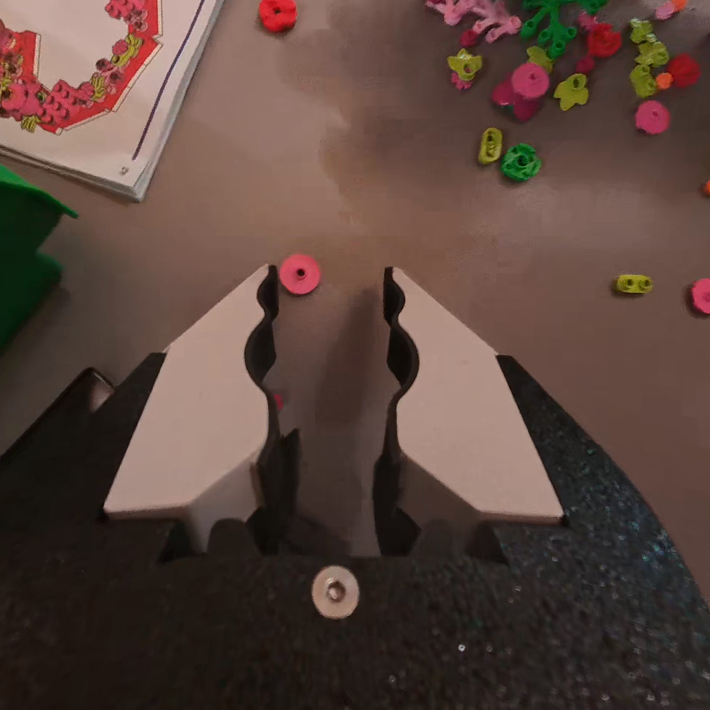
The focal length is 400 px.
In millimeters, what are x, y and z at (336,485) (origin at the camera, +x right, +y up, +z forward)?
(-8, -48, 161)

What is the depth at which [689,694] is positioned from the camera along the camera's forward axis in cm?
5.2

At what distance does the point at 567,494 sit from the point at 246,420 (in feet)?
0.185

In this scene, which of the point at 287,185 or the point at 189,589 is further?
the point at 287,185

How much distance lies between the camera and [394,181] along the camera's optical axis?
16.7cm

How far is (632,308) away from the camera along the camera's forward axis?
0.185m

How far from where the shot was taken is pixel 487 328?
17.3 centimetres

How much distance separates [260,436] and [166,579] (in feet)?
0.088

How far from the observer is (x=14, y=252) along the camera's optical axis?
0.108m

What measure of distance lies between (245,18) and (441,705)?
0.719 ft

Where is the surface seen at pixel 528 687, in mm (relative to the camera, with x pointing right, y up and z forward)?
(18, -34, 48)

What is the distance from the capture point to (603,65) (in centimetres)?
18.5

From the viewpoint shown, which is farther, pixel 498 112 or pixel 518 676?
pixel 498 112

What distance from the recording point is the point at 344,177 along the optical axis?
0.534ft

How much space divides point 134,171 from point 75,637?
0.494 ft

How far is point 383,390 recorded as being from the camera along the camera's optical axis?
16.5 cm

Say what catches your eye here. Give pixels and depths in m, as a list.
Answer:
- open paper instruction booklet (59, 2): 0.139 m
- flat round pink plastic stud (299, 273): 0.159 m
- grey worktop (542, 292): 0.177 m
- grey-brown tabletop (214, 226): 0.153 m
